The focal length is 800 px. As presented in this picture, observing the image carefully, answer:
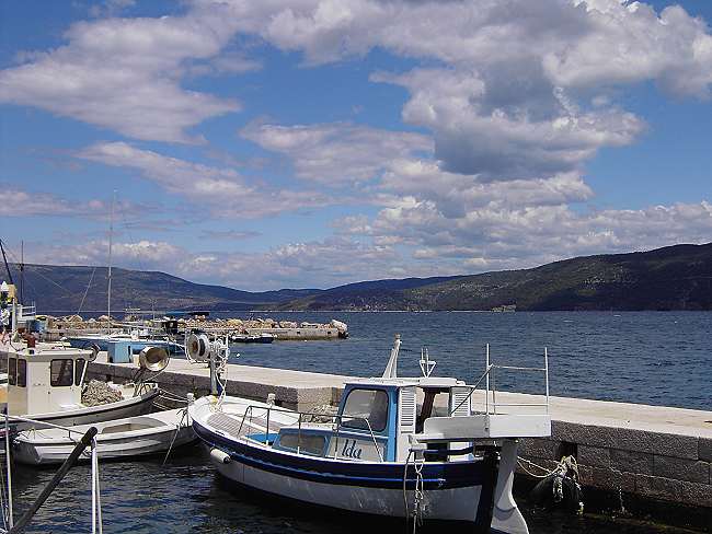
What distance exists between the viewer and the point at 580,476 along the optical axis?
13094 millimetres

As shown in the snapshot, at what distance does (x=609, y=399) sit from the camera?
31.5 meters

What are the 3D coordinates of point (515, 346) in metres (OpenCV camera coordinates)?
(14.23, 7.09, 71.00)

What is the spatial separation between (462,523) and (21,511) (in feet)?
25.5

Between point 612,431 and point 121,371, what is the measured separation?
19108 millimetres

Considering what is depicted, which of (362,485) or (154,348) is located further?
(154,348)

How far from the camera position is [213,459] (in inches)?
608

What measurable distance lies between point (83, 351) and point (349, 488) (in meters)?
9.53

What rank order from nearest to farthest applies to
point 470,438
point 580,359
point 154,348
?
point 470,438, point 154,348, point 580,359

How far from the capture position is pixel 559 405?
16.5m

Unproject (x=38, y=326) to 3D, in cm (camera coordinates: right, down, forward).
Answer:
(-1973, 371, 4947)

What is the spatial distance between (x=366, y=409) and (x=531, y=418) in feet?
9.56

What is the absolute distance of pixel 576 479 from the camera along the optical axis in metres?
13.0

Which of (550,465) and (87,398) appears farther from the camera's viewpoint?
(87,398)

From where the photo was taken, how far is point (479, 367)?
159 ft

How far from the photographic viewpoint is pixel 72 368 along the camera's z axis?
63.2 feet

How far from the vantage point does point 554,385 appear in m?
36.8

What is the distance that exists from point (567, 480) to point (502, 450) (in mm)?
2196

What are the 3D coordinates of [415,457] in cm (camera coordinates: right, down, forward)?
(91, 291, 1211)

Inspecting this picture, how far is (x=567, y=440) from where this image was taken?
13.3m

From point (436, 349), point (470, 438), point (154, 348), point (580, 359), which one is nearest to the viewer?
point (470, 438)

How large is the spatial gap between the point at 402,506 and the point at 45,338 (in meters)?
57.8

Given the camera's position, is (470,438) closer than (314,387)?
Yes
